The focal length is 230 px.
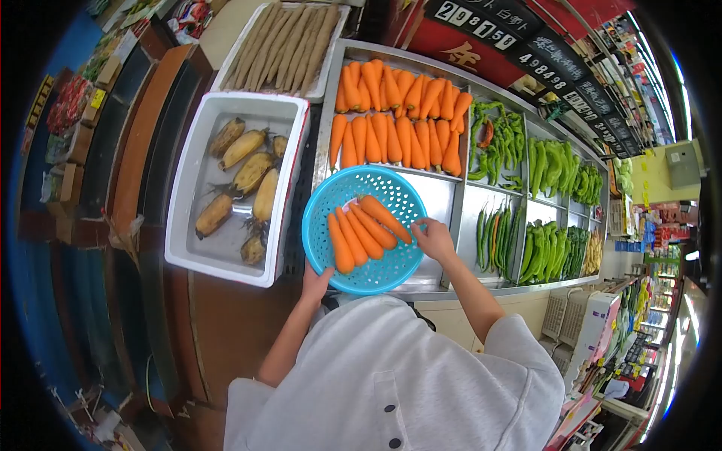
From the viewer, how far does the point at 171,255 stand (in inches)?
18.09

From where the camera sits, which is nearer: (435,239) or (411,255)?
(435,239)

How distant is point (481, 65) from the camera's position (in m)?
0.639

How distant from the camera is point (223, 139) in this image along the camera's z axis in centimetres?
57.5

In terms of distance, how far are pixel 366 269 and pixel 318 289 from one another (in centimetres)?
18.5

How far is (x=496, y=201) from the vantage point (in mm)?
838

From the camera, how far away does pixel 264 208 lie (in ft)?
1.929

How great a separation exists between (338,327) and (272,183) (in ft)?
1.352

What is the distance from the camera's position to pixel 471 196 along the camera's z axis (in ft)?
2.774

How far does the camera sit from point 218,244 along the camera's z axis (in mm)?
591

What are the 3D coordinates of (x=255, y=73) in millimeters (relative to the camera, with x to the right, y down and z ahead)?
(-371, -541, 606)

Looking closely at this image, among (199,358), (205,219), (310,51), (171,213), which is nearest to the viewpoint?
(171,213)

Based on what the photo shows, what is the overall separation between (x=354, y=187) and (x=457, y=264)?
33.9 centimetres

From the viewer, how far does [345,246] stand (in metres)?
0.599

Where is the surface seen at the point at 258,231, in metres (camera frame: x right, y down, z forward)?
(-0.289, 0.008, 0.598)

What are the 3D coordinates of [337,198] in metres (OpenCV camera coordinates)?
(-0.068, -0.082, 0.636)

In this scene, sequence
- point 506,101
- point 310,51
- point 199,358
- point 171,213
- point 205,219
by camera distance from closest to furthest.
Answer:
point 171,213, point 205,219, point 310,51, point 506,101, point 199,358

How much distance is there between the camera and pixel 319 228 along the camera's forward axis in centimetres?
61.3

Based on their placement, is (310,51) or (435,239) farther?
(310,51)

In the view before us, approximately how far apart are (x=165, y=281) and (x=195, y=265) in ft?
3.751

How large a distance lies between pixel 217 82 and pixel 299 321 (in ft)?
2.799

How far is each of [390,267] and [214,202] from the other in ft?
1.773

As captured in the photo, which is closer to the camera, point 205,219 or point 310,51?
point 205,219
